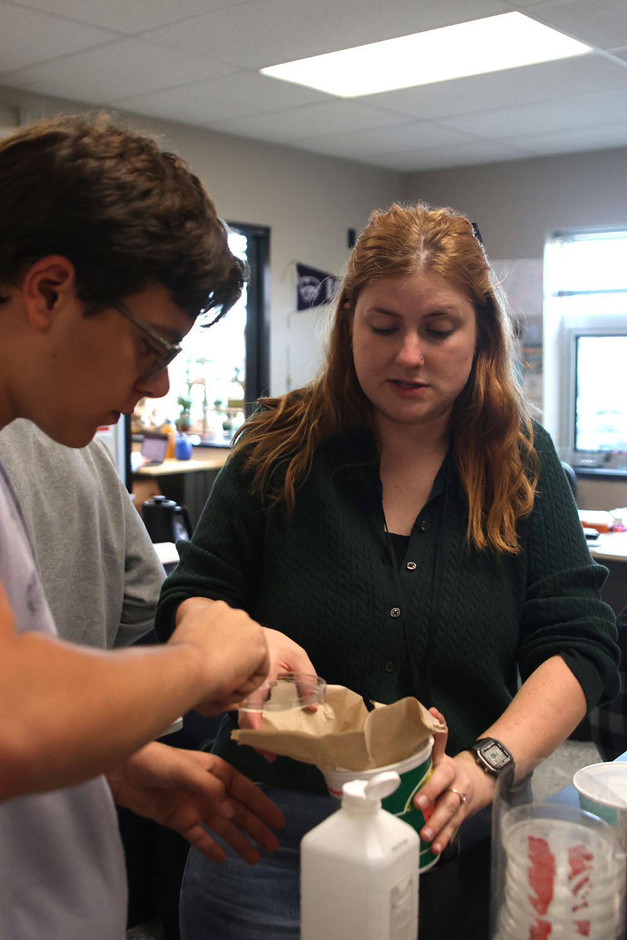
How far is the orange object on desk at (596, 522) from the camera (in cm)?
421.5
